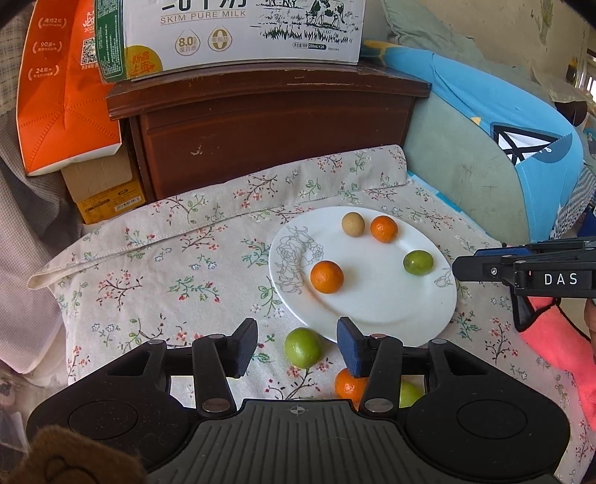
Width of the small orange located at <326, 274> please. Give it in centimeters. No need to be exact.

3 cm

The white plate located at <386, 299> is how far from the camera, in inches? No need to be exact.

10 in

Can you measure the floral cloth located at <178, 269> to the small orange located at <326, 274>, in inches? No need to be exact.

6 in

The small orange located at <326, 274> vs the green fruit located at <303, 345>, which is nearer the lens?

the green fruit

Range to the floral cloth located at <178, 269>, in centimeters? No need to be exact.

27 cm

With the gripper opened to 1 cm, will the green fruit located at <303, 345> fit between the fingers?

no

